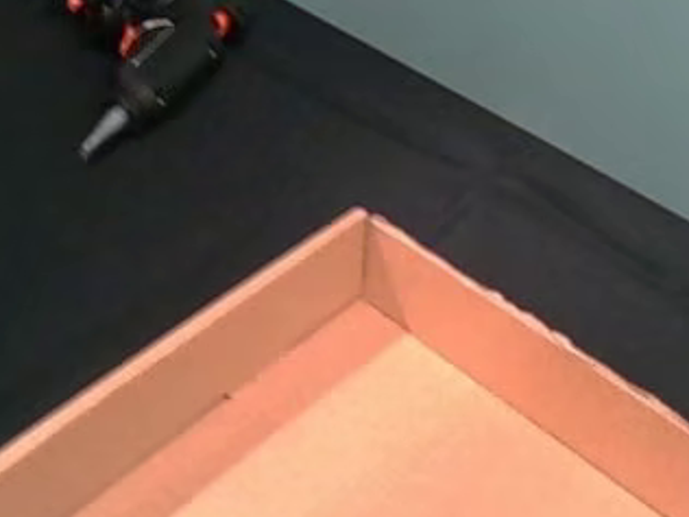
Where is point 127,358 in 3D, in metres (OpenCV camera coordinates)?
(-0.075, 0.035, 0.293)

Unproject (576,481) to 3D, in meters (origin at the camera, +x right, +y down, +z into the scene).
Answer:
(0.073, 0.070, 0.267)

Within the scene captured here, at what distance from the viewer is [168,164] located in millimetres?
363

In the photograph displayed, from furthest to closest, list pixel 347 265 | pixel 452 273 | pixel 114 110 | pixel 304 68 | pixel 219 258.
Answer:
pixel 304 68, pixel 114 110, pixel 219 258, pixel 347 265, pixel 452 273

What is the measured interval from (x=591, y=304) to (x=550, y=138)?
440 millimetres

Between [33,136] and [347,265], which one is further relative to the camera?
[33,136]

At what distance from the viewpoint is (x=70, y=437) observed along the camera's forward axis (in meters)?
0.231

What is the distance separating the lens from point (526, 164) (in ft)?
1.223

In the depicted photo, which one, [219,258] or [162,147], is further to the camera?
[162,147]

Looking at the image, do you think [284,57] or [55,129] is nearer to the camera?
[55,129]

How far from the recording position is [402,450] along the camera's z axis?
0.271 meters

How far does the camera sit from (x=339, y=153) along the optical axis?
1.227ft

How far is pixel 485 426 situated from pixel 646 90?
0.449 m

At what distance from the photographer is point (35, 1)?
0.444m

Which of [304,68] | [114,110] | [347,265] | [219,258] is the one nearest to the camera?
[347,265]

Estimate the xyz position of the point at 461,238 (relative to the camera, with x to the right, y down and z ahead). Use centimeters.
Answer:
(4.6, -0.7, 34.2)

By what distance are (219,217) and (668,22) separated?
41.1cm

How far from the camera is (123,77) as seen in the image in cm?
36.9

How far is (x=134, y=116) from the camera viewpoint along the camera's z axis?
36.7cm

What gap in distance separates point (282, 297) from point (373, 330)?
44 millimetres

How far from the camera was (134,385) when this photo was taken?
0.241m

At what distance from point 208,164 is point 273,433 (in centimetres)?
13.7

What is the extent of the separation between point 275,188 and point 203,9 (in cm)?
10.6
